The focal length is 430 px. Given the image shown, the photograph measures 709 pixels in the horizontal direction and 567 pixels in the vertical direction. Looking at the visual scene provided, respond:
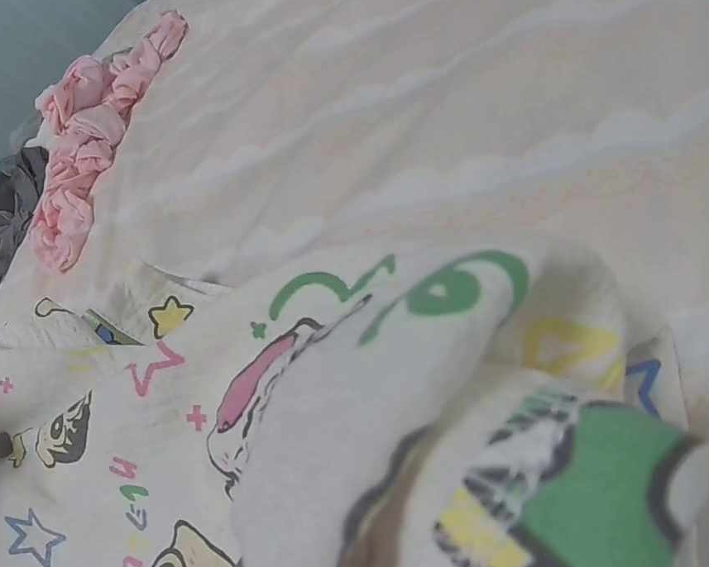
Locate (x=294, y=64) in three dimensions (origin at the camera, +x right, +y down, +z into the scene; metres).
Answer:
(-0.037, -0.149, 0.276)

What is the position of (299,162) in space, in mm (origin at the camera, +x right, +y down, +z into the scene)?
(-28, -66, 228)

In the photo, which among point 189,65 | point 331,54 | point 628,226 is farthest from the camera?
point 189,65

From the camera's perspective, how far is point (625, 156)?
0.454ft

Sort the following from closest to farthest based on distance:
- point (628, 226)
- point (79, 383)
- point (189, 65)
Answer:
point (628, 226), point (79, 383), point (189, 65)

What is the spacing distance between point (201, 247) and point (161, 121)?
22.3 cm

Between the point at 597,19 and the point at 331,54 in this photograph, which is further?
the point at 331,54

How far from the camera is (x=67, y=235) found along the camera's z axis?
0.384 m

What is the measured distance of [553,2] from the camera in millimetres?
186

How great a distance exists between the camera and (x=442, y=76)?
201mm

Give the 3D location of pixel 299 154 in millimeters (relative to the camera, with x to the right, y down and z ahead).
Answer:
(-29, -71, 231)

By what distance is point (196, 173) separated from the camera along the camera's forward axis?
28.2 centimetres

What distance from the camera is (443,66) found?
204mm

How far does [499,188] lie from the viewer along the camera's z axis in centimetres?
15.9

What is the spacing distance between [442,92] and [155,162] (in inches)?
9.76

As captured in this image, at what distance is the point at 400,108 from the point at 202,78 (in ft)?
0.875

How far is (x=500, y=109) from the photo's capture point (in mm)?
175

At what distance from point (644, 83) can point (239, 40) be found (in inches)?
13.71

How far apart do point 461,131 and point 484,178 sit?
0.095 feet

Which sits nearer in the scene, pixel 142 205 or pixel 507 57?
pixel 507 57

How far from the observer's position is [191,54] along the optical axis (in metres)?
0.455

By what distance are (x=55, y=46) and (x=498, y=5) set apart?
6.125 ft

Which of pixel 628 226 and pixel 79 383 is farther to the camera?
pixel 79 383
